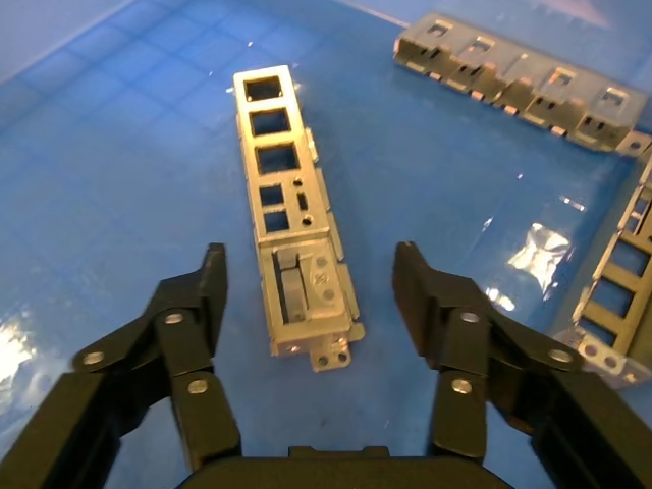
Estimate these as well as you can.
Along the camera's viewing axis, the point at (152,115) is 9 inches out.
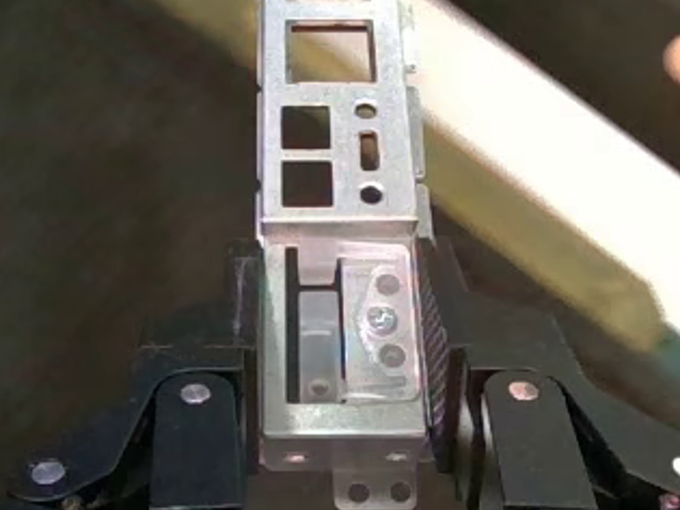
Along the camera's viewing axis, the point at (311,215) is 6 inches out.
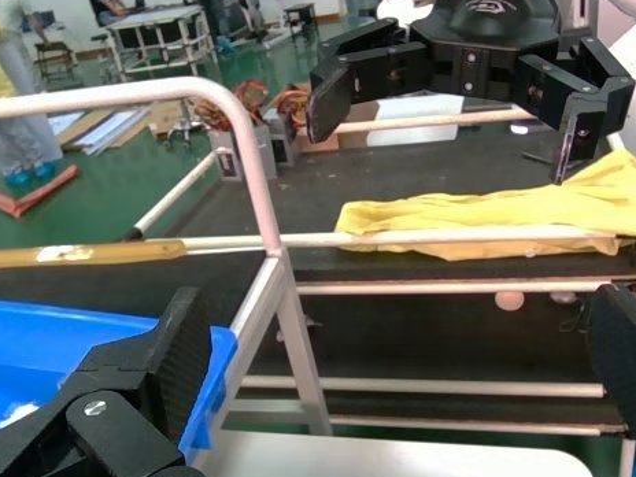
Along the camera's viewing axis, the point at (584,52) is 11 inches out.
